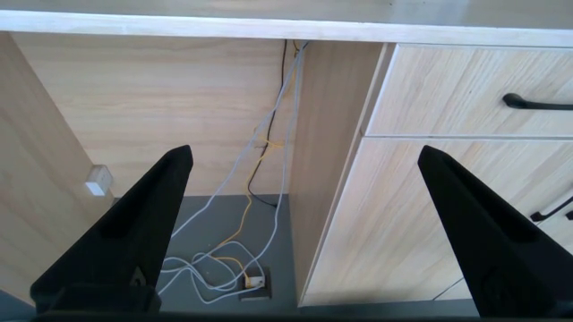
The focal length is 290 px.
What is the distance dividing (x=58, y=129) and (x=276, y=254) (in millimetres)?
835

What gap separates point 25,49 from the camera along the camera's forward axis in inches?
31.05

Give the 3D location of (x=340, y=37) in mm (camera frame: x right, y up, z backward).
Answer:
(51, 129, -286)

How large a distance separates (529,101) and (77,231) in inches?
48.32

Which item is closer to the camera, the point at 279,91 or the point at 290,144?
the point at 279,91

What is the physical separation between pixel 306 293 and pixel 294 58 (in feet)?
2.169

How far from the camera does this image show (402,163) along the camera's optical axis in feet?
1.455

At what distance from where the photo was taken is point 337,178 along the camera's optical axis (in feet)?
1.643

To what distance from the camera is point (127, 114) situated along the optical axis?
0.962m

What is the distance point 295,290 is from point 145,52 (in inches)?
35.24

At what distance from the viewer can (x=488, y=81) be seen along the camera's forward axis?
341 millimetres

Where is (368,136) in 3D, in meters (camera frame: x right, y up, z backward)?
(0.106, 0.046, -0.396)

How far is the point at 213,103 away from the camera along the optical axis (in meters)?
0.943

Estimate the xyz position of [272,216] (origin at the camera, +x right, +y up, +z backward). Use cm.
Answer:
(-6.2, -18.8, -124.4)

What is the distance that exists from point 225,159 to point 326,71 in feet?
2.170

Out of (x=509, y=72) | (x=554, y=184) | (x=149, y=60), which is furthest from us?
(x=149, y=60)

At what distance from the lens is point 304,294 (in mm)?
874

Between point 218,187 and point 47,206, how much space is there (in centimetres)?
56.2

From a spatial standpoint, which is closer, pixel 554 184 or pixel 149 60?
pixel 554 184

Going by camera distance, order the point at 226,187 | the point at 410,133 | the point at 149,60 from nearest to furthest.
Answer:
the point at 410,133
the point at 149,60
the point at 226,187

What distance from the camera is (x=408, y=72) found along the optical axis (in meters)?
0.324

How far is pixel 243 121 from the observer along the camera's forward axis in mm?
1002

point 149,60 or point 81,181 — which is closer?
point 149,60
